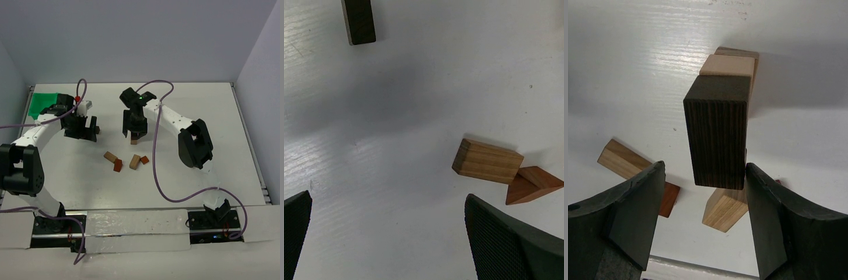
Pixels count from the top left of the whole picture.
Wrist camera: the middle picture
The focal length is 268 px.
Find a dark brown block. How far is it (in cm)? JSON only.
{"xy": [358, 21], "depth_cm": 15.4}
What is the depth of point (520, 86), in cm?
22.8
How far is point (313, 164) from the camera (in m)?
0.21
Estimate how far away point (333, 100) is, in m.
0.20
